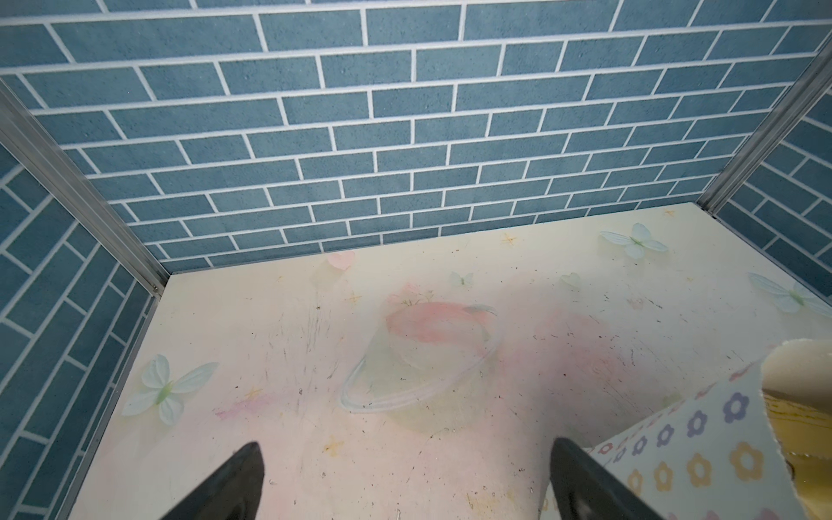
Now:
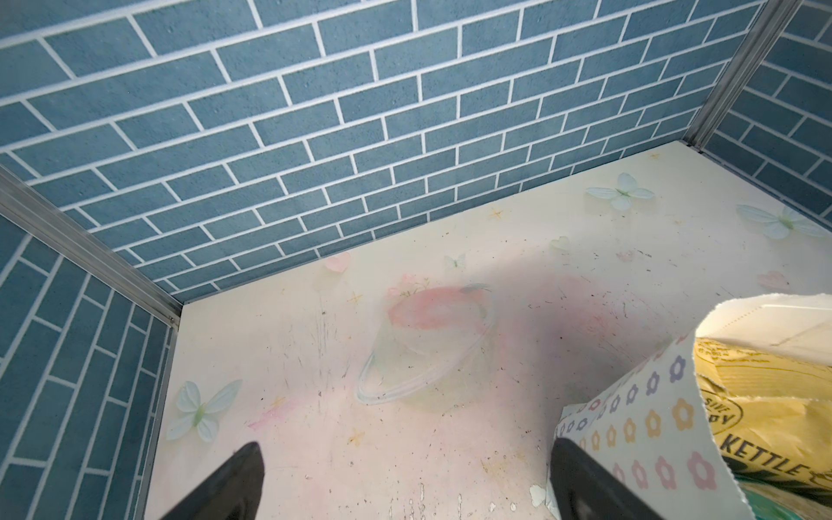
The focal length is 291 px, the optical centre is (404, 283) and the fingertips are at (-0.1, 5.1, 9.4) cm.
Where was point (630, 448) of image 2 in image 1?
[663, 497]
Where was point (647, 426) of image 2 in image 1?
[690, 473]
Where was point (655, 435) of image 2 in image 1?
[703, 484]
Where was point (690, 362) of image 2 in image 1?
[756, 399]
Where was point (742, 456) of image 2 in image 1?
out of view
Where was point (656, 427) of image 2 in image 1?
[704, 474]
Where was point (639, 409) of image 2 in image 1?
[677, 452]
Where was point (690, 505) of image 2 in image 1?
out of view
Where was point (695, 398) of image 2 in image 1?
[766, 442]
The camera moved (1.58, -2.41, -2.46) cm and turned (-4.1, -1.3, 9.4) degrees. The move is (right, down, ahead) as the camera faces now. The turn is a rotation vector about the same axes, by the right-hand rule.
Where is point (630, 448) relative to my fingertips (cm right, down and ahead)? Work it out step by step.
Match in image 1: (663, 497)
Lens distortion: small
Corrected for the turn = (663, 497) rotated by (4.1, 1.3, -9.4) degrees = (693, 427)
Disparity in x = 693 - 630 = 63 px
Pixels from centre = 693 - 404 = 289 px
Depth = (focal length * move right - pixels from centre * move ahead) / disparity = (291 * 1.58 - 289 * (-2.46)) / 63 = (459.78 - (-710.94)) / 63 = 1170.72 / 63 = 18.6 cm
Right of the camera: about 14.5 cm
Down from the camera: about 9.8 cm
From the fingertips = (right, down, depth) - fingertips = (14.5, 9.8, 18.6) - (-0.1, 5.1, 9.4) = (14.6, 4.7, 9.2) cm
If I closed now, would that point be between the fingertips? no
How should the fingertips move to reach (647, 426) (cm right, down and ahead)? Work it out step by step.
Match in image 1: (690, 473)
Lens distortion: small
Corrected for the turn = (690, 473) rotated by (4.1, 1.3, -9.4) degrees = (718, 401)
Disparity in x = 718 - 647 = 71 px
Pixels from centre = 718 - 404 = 314 px
Depth = (focal length * move right - pixels from centre * move ahead) / disparity = (291 * 1.58 - 314 * (-2.46)) / 71 = (459.78 - (-772.44)) / 71 = 1232.22 / 71 = 17.4 cm
Right of the camera: about 14.6 cm
Down from the camera: about 7.9 cm
From the fingertips = (right, down, depth) - fingertips = (14.6, 7.9, 17.4) - (-0.1, 5.1, 9.4) = (14.7, 2.8, 8.0) cm
If I closed now, would that point be between the fingertips? no
